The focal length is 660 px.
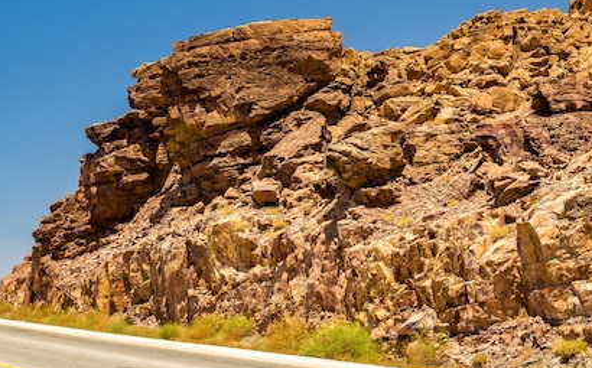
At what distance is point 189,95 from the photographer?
33493 mm

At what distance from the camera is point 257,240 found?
2539 cm

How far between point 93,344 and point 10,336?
4.49m

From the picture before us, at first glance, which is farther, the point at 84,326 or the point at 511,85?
the point at 84,326

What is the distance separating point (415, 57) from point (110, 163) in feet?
62.3

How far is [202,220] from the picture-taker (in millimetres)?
29396

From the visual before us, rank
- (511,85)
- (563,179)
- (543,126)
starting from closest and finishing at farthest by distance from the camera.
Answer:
(563,179) → (543,126) → (511,85)

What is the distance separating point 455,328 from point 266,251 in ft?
31.4

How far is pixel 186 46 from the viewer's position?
34.5 meters

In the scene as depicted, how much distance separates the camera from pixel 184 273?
27756 millimetres

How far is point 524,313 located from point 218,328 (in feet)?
40.1

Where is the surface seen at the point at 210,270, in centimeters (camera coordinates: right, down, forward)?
(-347, 349, 2671)

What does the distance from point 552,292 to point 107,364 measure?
10.3 metres

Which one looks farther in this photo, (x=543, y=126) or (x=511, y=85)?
(x=511, y=85)

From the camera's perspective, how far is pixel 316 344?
1839cm

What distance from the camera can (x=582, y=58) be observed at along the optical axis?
82.9 ft

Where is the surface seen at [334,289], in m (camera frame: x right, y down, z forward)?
(1.20, 3.31, 20.89)

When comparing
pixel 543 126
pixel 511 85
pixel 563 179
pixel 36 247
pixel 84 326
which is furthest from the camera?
pixel 36 247

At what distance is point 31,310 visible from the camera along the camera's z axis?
39980 mm

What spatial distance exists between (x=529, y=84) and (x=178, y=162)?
17950 mm

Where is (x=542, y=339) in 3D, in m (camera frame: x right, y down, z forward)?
(5.33, 3.37, 14.51)

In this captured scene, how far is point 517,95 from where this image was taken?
25154 mm
